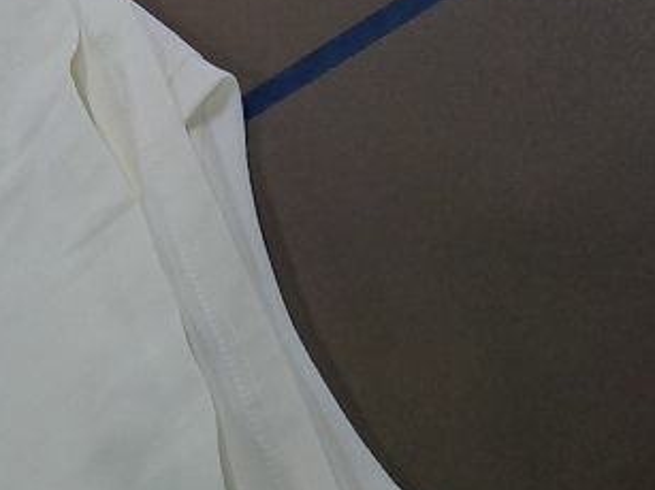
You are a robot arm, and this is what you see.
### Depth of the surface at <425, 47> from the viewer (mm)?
Around 324 millimetres

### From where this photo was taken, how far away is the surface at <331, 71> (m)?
Around 0.338 metres

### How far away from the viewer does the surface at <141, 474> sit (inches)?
Around 13.0 inches

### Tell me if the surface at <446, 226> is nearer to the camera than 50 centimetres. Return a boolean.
True

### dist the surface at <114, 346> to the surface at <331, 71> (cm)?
Around 12.3 centimetres

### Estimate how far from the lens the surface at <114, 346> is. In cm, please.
Around 34.6 centimetres

